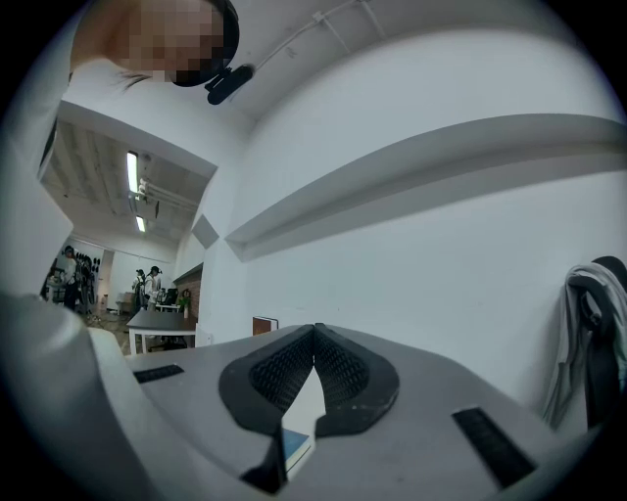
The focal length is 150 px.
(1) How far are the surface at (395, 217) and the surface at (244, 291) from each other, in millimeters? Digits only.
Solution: 944
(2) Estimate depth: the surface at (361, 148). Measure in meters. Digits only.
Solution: 0.401
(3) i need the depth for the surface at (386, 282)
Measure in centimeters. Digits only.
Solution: 42.7
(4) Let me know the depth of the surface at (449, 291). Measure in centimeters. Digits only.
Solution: 31.3
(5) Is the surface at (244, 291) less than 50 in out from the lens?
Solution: yes
